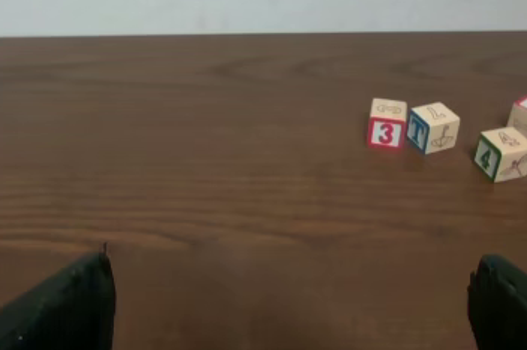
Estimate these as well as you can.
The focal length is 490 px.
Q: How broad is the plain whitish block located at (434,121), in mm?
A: 41 mm.
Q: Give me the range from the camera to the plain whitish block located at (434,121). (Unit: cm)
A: 38.9 cm.
